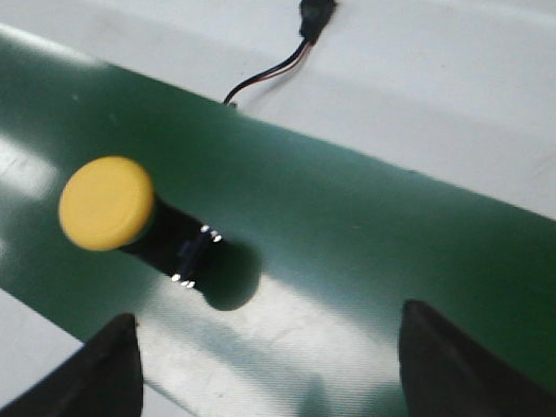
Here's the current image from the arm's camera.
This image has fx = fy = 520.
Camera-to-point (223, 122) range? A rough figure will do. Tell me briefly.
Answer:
It's roughly 280 millimetres from the lens.
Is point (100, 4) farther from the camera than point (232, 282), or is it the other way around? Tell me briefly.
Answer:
Looks like point (100, 4).
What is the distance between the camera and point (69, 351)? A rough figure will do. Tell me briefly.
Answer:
Roughly 333 millimetres from the viewpoint.
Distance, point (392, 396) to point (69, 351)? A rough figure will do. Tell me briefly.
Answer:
Roughly 214 millimetres in a straight line.
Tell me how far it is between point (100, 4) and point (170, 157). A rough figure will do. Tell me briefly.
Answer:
Approximately 225 millimetres.
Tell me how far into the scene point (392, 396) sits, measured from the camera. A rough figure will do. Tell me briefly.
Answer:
Its depth is about 217 millimetres.
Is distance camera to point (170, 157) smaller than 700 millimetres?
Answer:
Yes
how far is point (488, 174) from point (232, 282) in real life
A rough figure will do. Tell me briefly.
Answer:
Somewhere around 164 millimetres.
